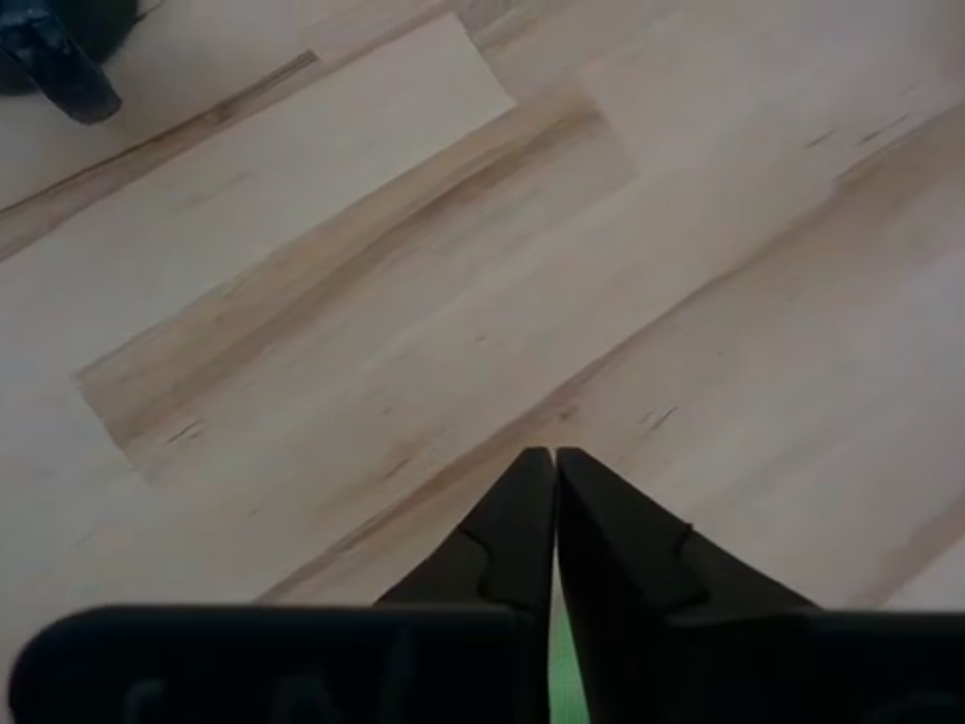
To aim the arm at the handle, jog it 0.123 meters left and 0.076 meters up.
Measured along the approach axis, the fingertips are short of the handle by 0.077 meters.
